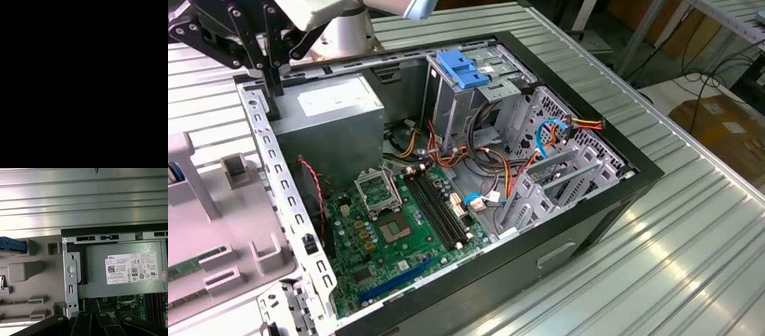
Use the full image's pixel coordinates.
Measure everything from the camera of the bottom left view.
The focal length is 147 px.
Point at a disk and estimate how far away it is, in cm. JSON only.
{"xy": [2, 243], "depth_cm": 22.6}
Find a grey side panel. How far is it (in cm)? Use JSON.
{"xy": [17, 288], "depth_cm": 36.2}
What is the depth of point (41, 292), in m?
0.36
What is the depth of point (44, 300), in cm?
35.0
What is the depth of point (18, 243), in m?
0.29
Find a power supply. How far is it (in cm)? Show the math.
Position in the image: (124, 270)
Opposite edges: (120, 243), (124, 295)
Size in the image = √((124 − 120)² + (295 − 243)²) = 52 px
True size ≈ 7.7 cm
Distance from the camera = focal length × true size ÷ size in the image = 147 × 7.7 ÷ 52 = 21.8 cm
